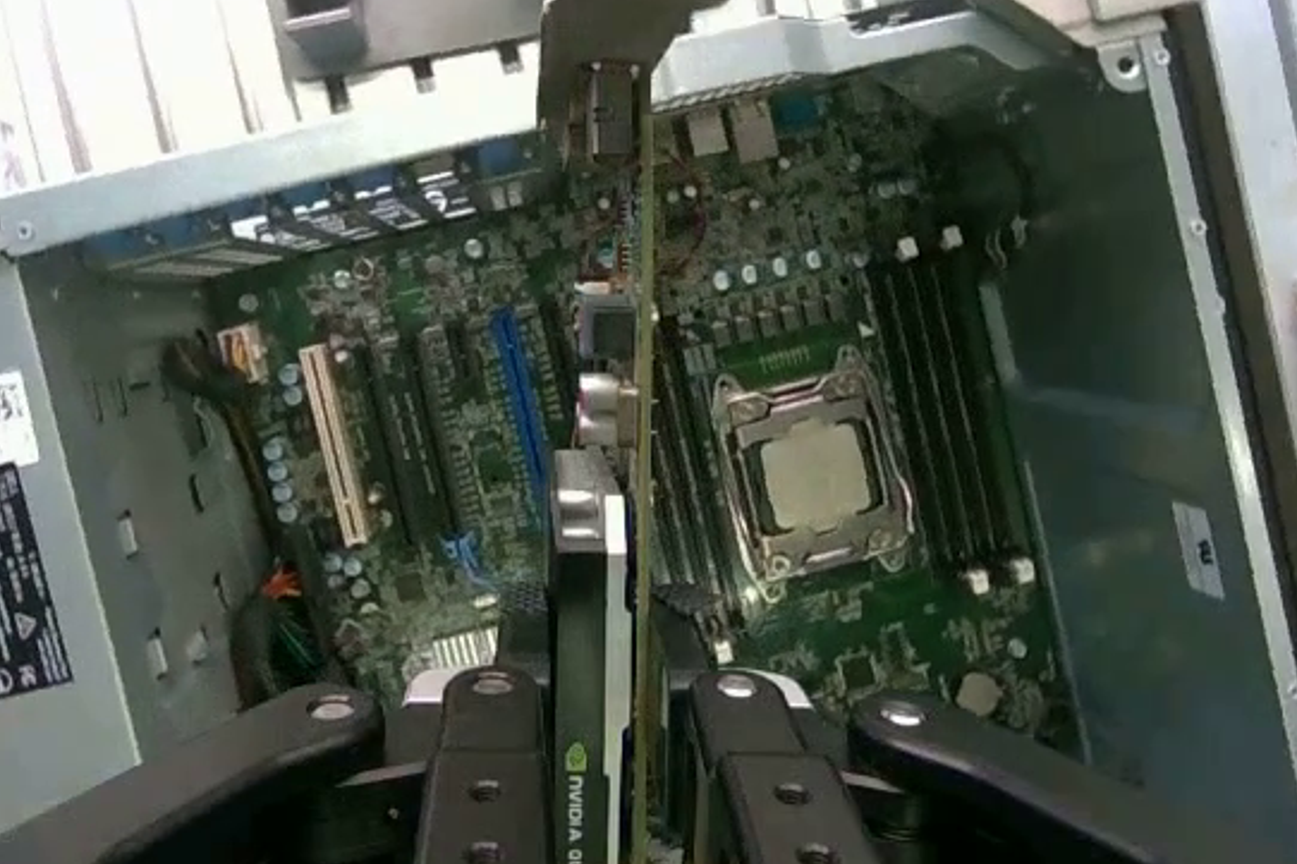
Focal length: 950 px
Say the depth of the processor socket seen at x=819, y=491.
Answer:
About 40.8 cm.
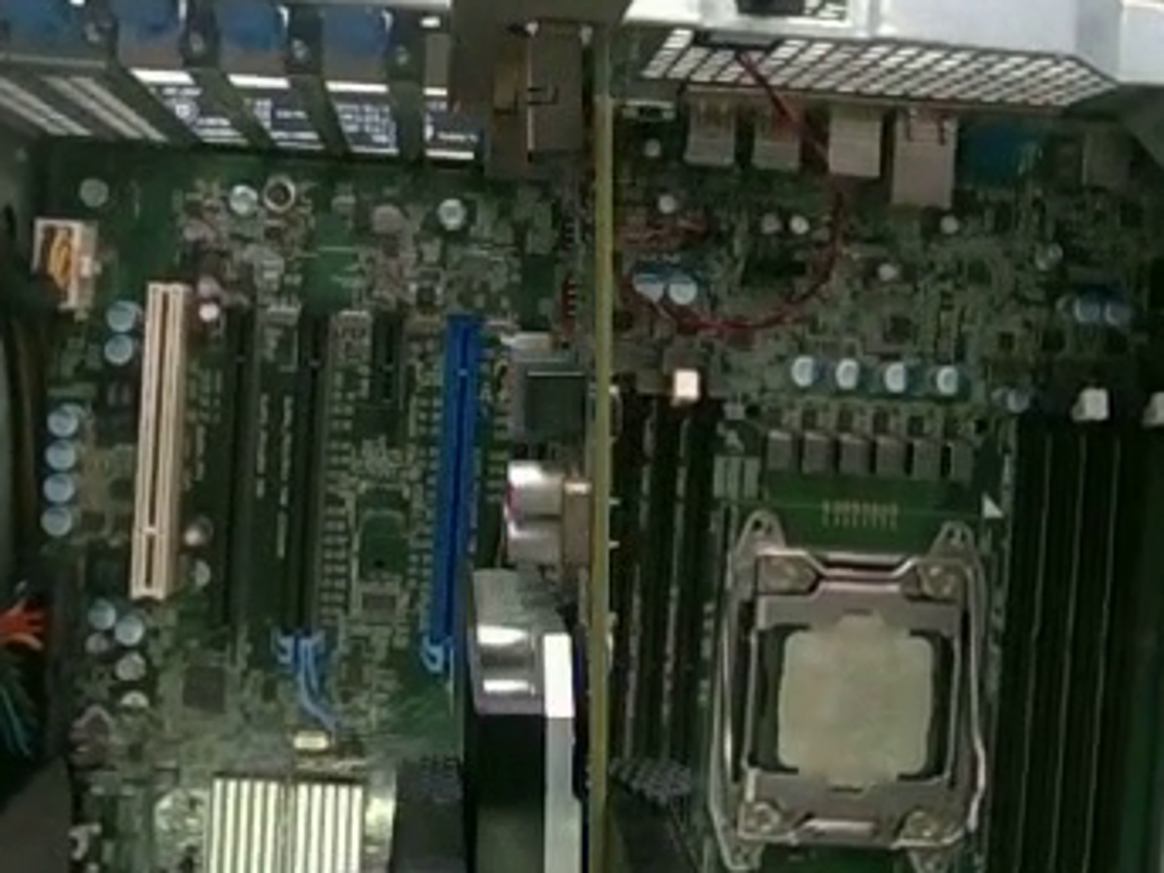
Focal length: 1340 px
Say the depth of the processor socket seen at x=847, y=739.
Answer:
About 37.3 cm.
